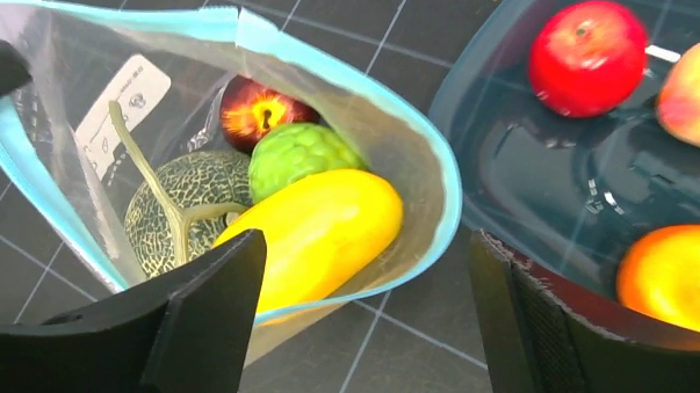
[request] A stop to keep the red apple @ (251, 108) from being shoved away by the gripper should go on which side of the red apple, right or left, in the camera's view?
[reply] Left.
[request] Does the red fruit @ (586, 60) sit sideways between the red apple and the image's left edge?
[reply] No.
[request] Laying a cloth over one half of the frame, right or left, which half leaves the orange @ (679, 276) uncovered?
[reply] Left.
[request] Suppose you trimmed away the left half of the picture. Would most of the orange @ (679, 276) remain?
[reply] Yes.
